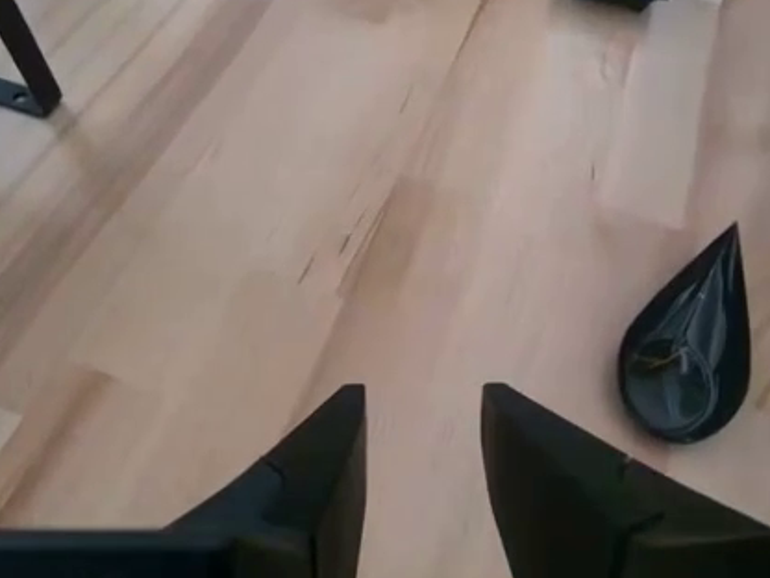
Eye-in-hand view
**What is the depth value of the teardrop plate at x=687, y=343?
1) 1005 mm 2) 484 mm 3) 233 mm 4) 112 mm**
3

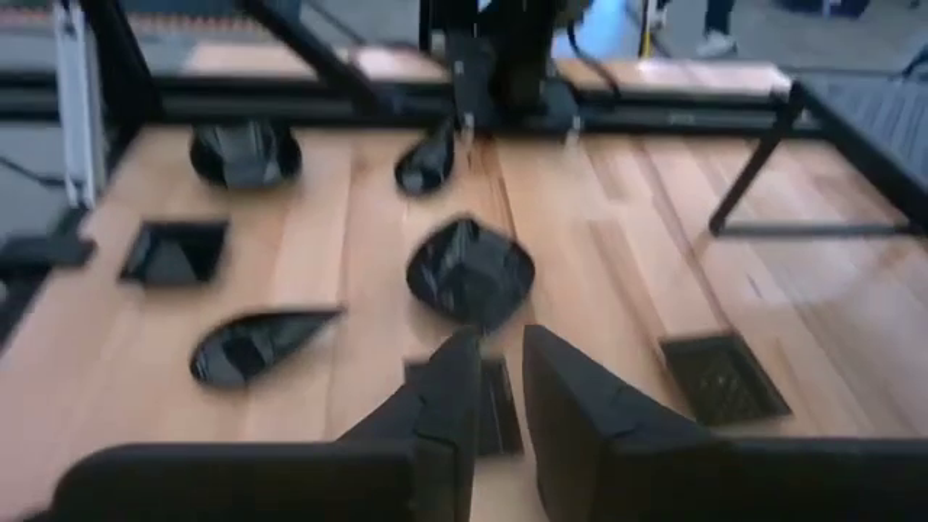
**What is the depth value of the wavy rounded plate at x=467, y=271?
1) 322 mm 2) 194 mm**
1

